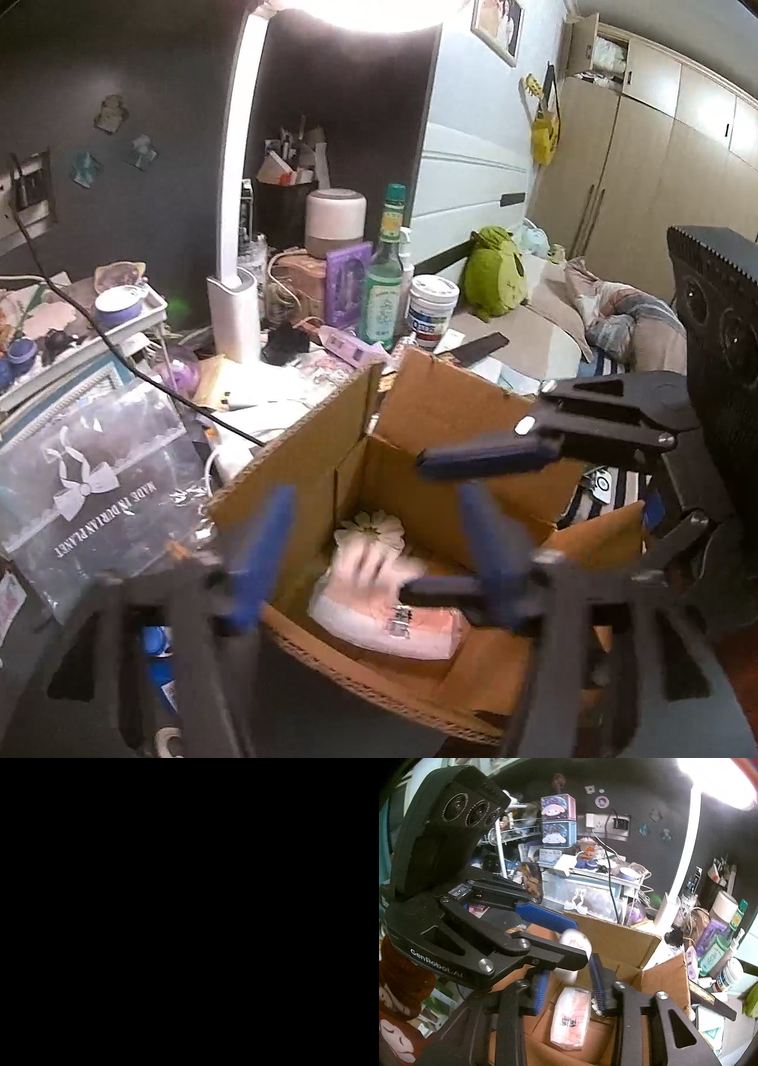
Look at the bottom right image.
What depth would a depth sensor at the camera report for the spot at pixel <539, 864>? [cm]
45.9 cm

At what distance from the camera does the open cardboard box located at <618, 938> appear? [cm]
17.4 cm

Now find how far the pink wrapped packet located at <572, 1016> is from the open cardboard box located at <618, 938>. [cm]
15.8 cm

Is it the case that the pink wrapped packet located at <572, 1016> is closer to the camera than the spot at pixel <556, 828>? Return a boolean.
True

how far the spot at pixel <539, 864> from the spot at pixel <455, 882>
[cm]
40.5 cm

